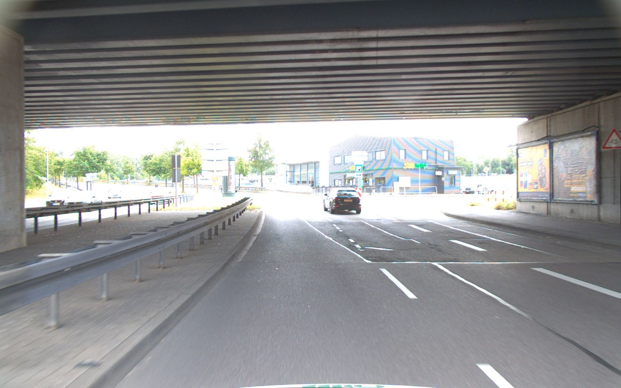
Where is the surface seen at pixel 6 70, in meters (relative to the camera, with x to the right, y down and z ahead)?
(-6.72, -2.49, 11.34)

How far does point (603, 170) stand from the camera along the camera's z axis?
68.5 ft

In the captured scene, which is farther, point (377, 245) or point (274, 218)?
point (274, 218)

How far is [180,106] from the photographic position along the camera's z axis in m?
24.2

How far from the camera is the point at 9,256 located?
34.9 feet

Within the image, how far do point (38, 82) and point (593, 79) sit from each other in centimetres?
2008

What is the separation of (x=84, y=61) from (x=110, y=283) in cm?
1037

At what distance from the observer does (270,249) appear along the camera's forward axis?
1346 cm

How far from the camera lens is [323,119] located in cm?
2948

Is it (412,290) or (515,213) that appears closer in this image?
(412,290)

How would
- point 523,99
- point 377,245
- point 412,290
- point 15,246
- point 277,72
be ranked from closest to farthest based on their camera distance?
1. point 412,290
2. point 15,246
3. point 377,245
4. point 277,72
5. point 523,99

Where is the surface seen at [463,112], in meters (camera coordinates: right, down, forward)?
(7.60, -3.85, 26.79)

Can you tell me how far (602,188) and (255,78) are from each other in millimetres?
14335

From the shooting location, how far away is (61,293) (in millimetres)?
4573

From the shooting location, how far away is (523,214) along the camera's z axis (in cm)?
2600

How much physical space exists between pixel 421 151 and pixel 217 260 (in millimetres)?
62636

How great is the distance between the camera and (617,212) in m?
19.9

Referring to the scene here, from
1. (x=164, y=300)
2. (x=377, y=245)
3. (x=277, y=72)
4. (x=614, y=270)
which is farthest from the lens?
(x=277, y=72)

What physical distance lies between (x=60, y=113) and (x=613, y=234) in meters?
24.5

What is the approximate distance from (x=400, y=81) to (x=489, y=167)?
76.5ft

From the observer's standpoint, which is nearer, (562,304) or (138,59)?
(562,304)

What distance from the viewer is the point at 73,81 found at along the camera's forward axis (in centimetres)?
1808

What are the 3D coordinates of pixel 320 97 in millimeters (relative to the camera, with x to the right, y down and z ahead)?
(191, -3795, 22211)
